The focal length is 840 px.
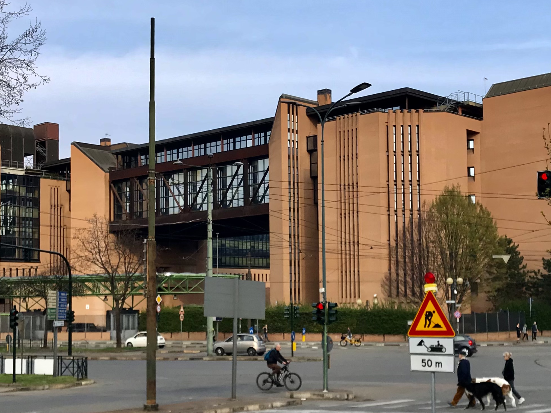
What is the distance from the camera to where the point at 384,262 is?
80.3 meters

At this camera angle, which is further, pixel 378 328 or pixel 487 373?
pixel 378 328

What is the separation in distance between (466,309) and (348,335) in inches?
569

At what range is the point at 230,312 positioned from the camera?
891 inches

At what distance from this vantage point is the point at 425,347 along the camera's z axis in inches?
424

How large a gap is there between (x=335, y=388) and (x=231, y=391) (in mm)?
5341

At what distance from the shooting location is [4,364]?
3731 centimetres

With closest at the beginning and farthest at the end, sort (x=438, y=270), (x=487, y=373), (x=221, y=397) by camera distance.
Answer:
1. (x=221, y=397)
2. (x=487, y=373)
3. (x=438, y=270)

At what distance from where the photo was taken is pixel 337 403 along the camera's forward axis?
2350cm

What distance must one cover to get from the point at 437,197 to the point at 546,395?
4710 centimetres

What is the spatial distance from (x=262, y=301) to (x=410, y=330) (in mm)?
13003

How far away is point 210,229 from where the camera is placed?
4825 centimetres

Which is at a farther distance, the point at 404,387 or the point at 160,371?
the point at 160,371

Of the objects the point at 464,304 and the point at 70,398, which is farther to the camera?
the point at 464,304

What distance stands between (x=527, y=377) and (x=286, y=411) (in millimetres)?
14652

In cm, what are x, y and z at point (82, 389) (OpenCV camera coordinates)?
(-679, 646, 2965)

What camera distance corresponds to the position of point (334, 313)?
89.8 feet

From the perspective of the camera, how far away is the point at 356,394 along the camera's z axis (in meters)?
26.0

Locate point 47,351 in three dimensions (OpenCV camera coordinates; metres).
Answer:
(-16.67, 10.64, 61.47)

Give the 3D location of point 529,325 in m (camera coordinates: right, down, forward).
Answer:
(23.31, 10.92, 78.35)

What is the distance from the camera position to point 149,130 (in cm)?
2065

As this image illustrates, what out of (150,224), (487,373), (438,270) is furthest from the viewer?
(438,270)

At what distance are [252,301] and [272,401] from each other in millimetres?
2767
